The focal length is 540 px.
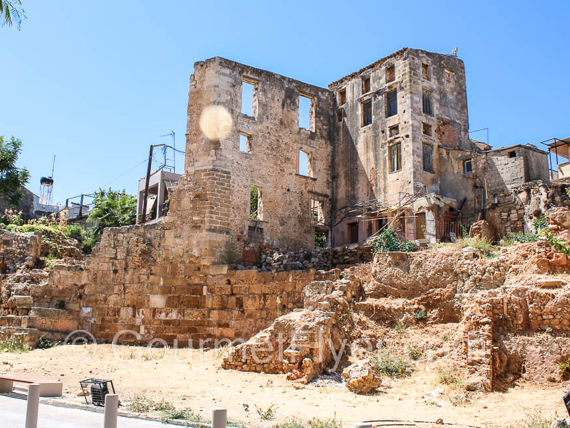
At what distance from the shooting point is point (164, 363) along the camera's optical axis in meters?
12.7

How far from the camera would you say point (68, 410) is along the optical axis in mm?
7602

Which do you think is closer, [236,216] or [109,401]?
[109,401]

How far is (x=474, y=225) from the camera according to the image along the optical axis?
15.3 m

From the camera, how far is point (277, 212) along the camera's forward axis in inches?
761

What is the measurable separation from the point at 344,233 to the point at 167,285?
28.5 feet

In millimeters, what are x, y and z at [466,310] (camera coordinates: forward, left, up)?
(10391, -3485, -1851)

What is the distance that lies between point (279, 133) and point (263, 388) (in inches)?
470

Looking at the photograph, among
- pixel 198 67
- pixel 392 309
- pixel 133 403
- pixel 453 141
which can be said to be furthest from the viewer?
pixel 453 141

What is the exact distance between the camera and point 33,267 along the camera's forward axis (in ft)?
56.5

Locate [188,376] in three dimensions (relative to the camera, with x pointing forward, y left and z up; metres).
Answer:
(11.10, 2.01, -3.36)

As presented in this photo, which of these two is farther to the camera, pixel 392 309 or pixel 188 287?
pixel 188 287

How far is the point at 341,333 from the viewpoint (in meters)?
10.8

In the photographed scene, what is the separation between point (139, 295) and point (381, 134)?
38.9 feet

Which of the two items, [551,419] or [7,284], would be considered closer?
[551,419]

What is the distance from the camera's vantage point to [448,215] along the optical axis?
2113 centimetres

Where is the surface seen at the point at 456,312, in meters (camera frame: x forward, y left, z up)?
(11.21, -3.56, -2.05)

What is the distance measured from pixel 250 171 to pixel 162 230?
159 inches

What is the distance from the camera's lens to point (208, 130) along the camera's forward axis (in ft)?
59.1

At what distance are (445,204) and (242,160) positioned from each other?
812 cm

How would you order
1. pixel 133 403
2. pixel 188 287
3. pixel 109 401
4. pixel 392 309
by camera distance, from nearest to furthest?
1. pixel 109 401
2. pixel 133 403
3. pixel 392 309
4. pixel 188 287

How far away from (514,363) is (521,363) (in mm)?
111

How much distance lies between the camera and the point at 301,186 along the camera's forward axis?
20.5 m
